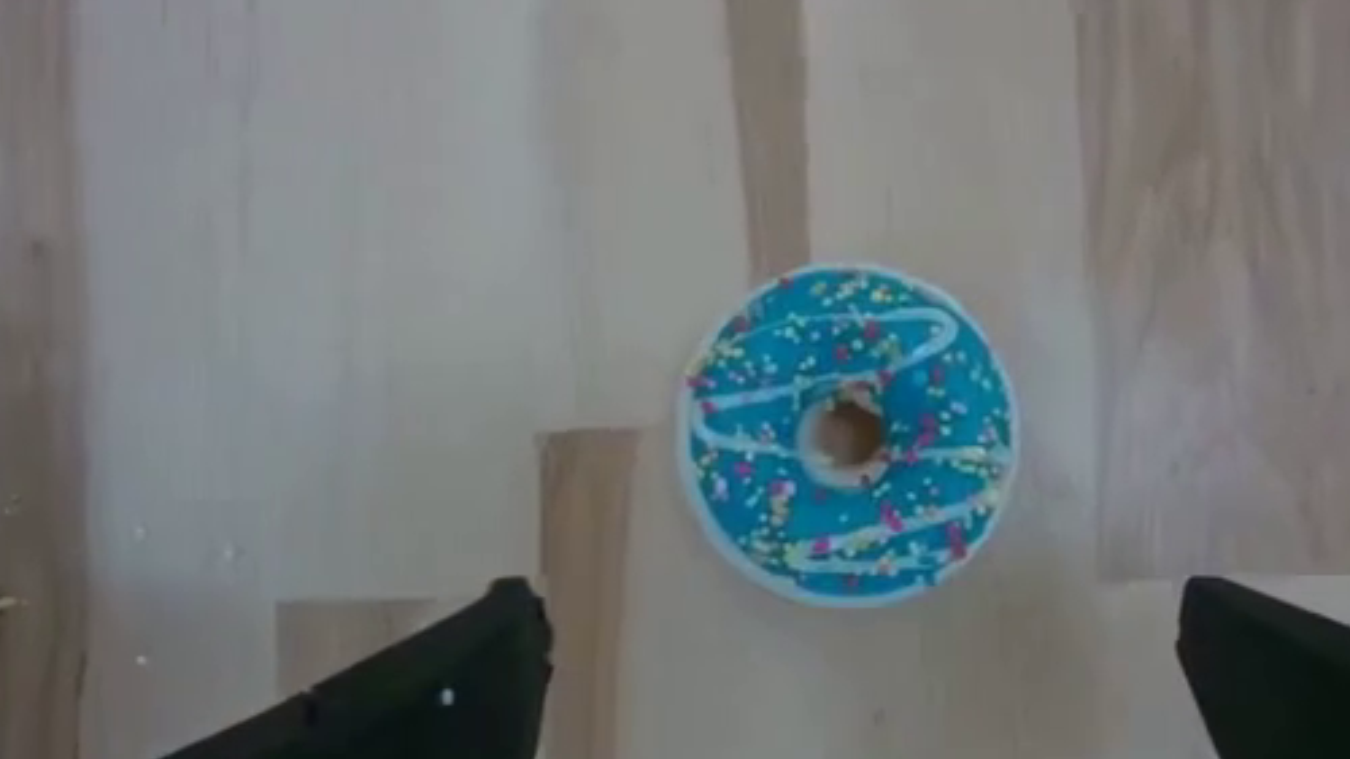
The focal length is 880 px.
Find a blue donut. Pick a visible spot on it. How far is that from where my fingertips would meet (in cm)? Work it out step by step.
Where the fingertips would meet: at (871, 611), depth ≈ 10.9 cm
Blue donut: at (846, 541), depth ≈ 12.0 cm
Forward = object depth - fingertip depth = 12.0 - 10.9 = 1.1 cm
Right of the fingertips ≈ -0.2 cm
Down from the fingertips ≈ -0.8 cm
Total distance = √(forward² + right² + down²) = √(1.1² + (-0.2)² + (-0.8)²) = 1.4 cm
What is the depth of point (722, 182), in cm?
14.1
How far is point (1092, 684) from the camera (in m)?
0.136
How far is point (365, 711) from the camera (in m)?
0.071
